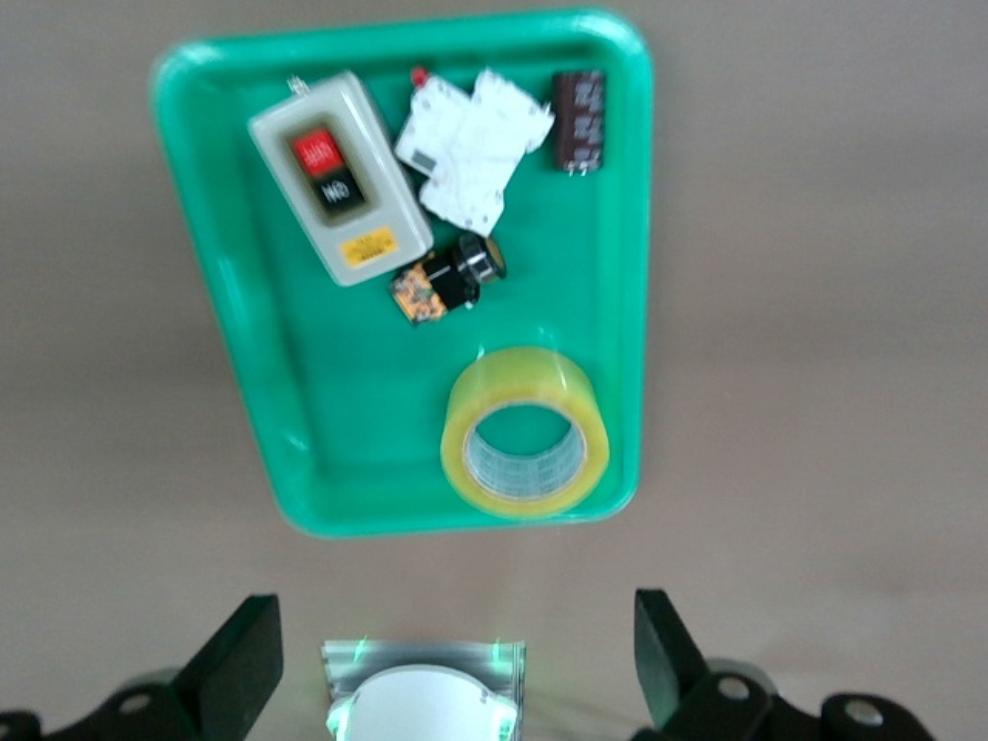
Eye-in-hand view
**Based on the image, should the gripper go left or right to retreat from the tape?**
Left.

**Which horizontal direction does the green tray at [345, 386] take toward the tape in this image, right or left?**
Right.

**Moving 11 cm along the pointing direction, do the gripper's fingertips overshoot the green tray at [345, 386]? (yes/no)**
No.

